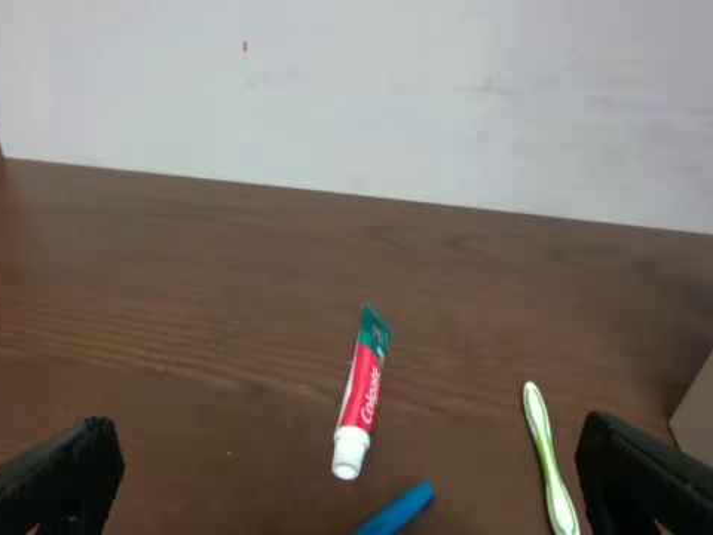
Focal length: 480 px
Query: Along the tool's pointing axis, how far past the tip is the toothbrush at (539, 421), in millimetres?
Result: 165
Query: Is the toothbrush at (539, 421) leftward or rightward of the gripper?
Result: right
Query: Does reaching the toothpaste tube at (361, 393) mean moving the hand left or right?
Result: right
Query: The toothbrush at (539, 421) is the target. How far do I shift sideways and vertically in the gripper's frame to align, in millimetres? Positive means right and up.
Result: (131, -153)
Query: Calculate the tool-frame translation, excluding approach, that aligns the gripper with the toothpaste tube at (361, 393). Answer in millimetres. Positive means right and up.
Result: (15, -133)
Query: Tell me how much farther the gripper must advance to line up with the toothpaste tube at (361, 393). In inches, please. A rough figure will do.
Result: 7
